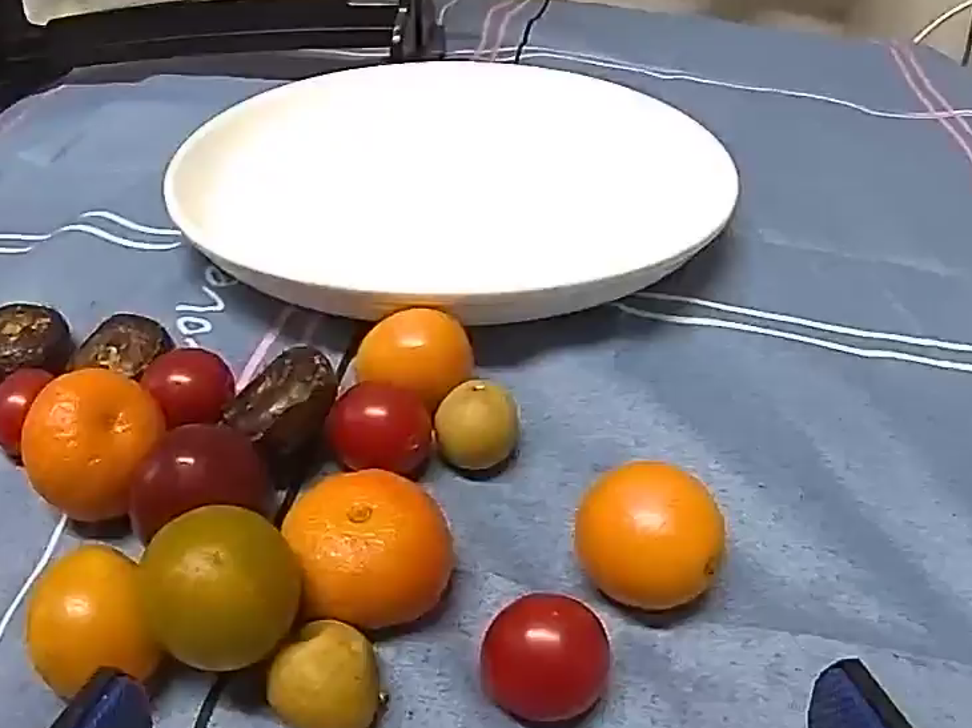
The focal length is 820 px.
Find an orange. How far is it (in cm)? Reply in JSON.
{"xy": [372, 534], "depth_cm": 19.2}
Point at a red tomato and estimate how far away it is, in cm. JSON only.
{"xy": [542, 654], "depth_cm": 17.5}
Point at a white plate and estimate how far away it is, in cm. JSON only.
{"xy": [482, 192], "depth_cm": 38.1}
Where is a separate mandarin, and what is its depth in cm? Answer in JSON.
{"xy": [91, 426], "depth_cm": 21.4}
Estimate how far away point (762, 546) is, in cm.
22.8
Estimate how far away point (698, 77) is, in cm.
54.0
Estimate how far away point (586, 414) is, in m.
0.269
